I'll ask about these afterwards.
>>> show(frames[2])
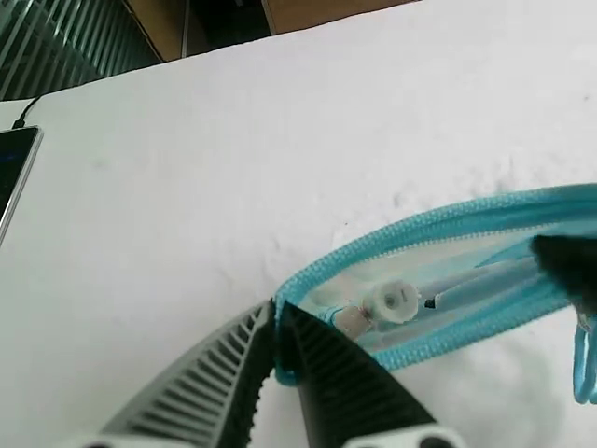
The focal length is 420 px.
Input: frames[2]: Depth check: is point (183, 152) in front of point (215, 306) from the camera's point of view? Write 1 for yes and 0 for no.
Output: 0
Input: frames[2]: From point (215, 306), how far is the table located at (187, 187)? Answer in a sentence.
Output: The distance separating point (215, 306) and the table located at (187, 187) is roughly 0.11 metres.
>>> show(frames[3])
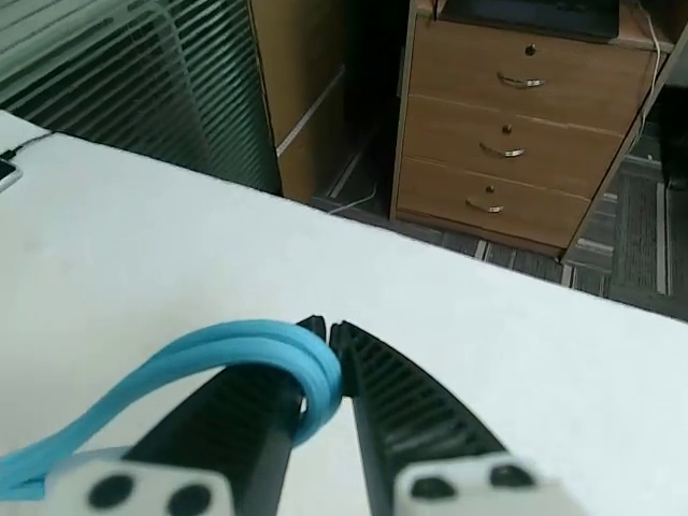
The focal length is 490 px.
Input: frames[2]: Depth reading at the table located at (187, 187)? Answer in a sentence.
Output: From the lens, the table located at (187, 187) is about 0.38 metres away.
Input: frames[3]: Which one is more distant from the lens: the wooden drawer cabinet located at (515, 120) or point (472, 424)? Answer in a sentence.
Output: Looking at the wooden drawer cabinet located at (515, 120) and point (472, 424), the one further back is the wooden drawer cabinet located at (515, 120).
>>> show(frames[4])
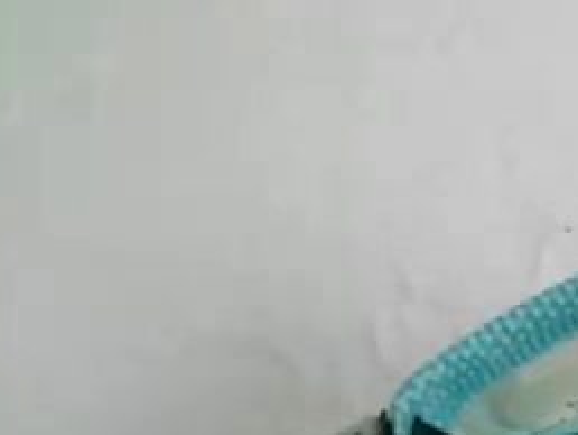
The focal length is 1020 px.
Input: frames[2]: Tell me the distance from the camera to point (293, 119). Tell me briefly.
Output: Along the camera's viewing axis, point (293, 119) is 0.39 metres out.
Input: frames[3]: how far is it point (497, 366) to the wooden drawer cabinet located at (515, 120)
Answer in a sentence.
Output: The straight-line distance between point (497, 366) and the wooden drawer cabinet located at (515, 120) is 1.09 metres.
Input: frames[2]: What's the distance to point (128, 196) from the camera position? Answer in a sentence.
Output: Seen from the camera, point (128, 196) lies at a depth of 0.39 metres.
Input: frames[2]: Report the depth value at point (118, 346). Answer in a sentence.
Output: Judging by eye, point (118, 346) is 0.34 metres from the camera.
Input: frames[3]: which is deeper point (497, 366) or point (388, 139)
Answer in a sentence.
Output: Of point (497, 366) and point (388, 139), the more remote from the camera is point (388, 139).
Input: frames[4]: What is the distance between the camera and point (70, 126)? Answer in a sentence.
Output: The distance from the camera to point (70, 126) comes out to 0.38 metres.
